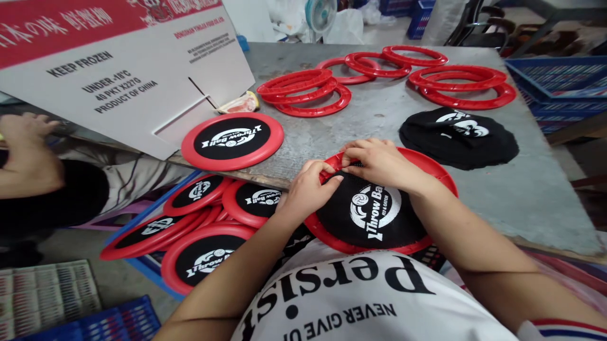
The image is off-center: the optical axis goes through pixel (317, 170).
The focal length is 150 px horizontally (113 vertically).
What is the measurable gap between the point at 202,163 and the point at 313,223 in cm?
36.8

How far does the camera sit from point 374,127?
47.6 centimetres

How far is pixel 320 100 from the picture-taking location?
1.871 feet

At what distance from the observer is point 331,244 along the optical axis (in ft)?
1.033

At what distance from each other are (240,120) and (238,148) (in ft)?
0.499

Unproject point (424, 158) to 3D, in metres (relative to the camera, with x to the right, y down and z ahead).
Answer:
(0.195, -0.028, 0.272)

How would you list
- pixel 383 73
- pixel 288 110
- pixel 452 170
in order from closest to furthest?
pixel 452 170
pixel 288 110
pixel 383 73

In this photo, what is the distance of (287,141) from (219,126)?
23.3 centimetres

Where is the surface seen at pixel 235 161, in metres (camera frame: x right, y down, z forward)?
(-0.225, -0.030, 0.410)

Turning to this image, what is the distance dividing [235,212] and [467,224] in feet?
1.838

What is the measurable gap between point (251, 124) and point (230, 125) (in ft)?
0.227

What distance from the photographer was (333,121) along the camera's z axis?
0.502 metres

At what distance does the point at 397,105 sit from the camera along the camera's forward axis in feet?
1.747

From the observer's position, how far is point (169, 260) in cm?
46.2

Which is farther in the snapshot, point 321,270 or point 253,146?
point 253,146

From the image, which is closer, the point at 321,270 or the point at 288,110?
the point at 321,270

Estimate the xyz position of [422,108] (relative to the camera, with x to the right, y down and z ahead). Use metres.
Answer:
(0.362, -0.282, 0.517)

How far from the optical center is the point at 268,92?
0.528 m

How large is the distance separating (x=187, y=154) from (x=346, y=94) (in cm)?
58.8

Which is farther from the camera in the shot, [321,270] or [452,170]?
[452,170]

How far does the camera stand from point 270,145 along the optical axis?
1.413 ft

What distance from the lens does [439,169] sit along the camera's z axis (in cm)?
27.5

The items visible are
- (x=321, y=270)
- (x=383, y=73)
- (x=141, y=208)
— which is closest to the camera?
(x=321, y=270)
